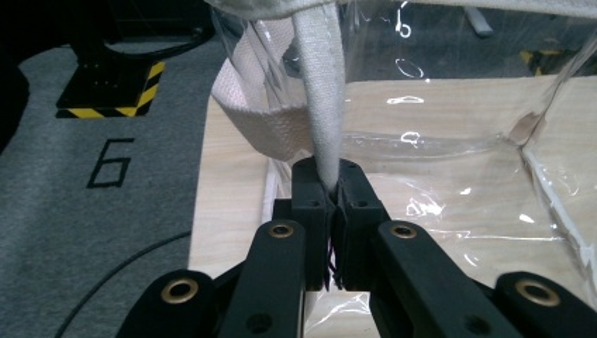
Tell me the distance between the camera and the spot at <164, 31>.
57.7 in
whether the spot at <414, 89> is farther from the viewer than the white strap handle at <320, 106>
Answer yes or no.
Yes
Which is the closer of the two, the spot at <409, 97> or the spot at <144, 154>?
The spot at <409, 97>
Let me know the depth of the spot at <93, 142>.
43.8 in
